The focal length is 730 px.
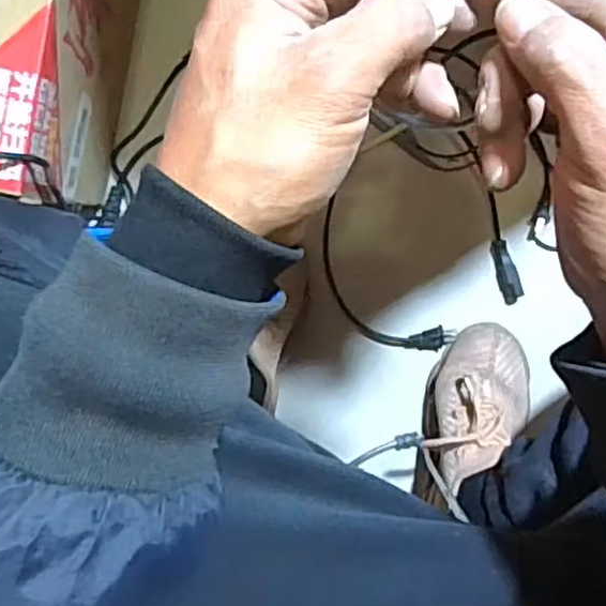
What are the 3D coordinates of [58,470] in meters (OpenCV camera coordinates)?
(-0.073, 0.049, 0.242)

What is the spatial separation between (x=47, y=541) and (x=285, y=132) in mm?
140

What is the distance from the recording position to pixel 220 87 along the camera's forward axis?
22.5 centimetres

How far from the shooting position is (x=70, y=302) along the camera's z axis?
237 millimetres

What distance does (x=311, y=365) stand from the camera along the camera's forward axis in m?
0.812

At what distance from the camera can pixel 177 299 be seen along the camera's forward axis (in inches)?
9.17

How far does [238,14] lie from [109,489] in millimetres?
156

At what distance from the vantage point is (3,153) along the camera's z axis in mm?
512

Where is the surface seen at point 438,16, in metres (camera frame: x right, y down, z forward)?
(0.047, -0.099, 0.237)

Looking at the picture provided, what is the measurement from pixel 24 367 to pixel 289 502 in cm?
15.1

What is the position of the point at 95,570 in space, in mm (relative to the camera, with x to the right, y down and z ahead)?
(-61, 78, 241)

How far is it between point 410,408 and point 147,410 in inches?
24.39

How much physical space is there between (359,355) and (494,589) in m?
0.465

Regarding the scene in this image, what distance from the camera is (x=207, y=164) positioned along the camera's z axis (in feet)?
0.743

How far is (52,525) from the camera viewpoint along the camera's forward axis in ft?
0.771

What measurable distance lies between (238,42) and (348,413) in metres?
0.637

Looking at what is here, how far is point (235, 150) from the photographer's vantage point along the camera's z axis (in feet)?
0.731

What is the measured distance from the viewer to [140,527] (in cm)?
24.6
